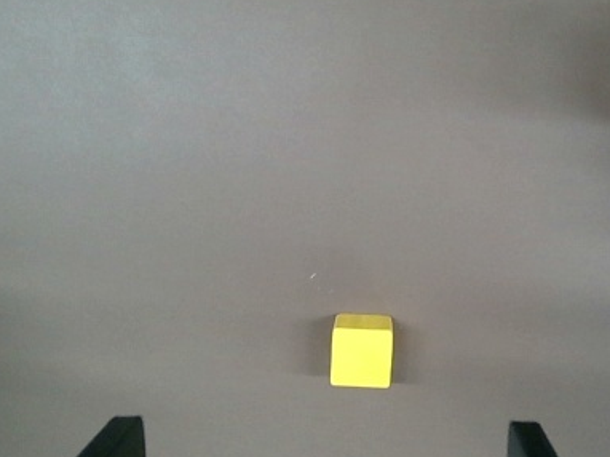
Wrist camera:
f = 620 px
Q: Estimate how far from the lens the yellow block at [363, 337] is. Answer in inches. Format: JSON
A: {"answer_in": 19.9}
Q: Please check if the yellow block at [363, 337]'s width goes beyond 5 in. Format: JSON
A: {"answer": false}
